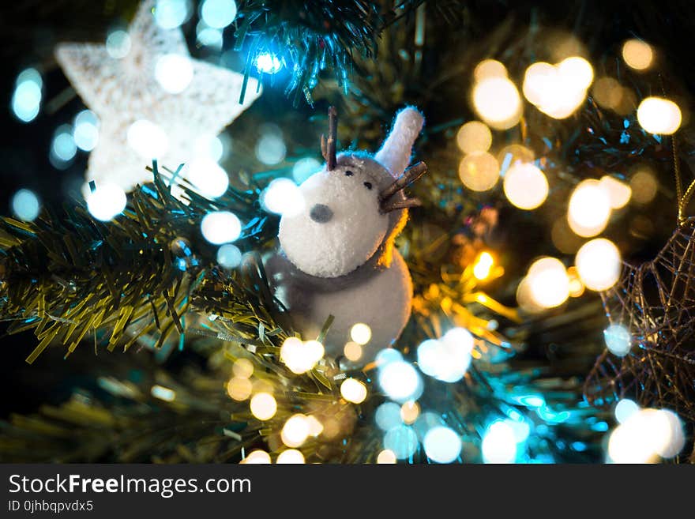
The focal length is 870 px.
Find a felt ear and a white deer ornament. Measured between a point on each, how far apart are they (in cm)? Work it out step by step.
Felt ear: at (400, 141), depth ≈ 32.2 cm
White deer ornament: at (351, 242), depth ≈ 30.1 cm
Gap in the image plane ≈ 4.2 cm
Depth gap = 32.2 - 30.1 = 2.1 cm
Total distance = √(gap in the image plane² + depth gap²) = √(4.2² + 2.1²) = 4.7 cm
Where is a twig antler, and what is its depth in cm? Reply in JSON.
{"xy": [331, 140], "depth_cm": 29.8}
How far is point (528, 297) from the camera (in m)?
0.395
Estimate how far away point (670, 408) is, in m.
0.322
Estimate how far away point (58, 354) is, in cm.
43.5
